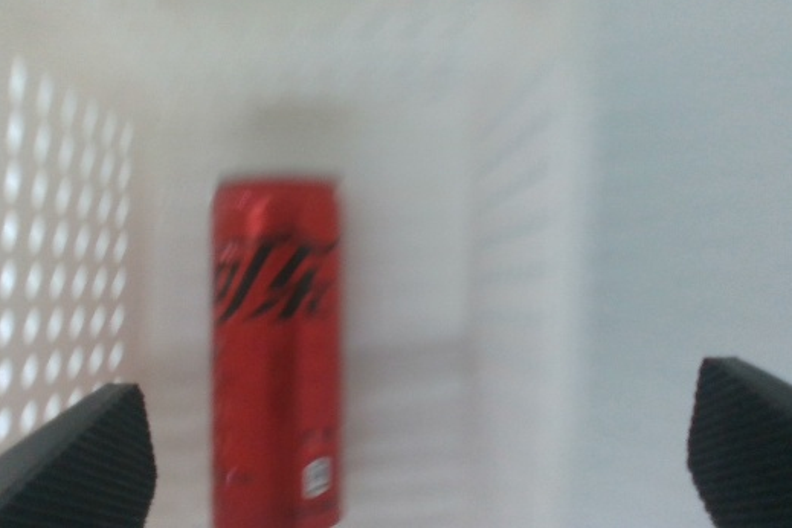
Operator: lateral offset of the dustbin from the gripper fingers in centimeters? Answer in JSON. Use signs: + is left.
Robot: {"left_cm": 12.4}
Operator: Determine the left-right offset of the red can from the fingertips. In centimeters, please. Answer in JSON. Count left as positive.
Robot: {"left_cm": 4.7}
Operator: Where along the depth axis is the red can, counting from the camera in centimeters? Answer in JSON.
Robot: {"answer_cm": 26.1}
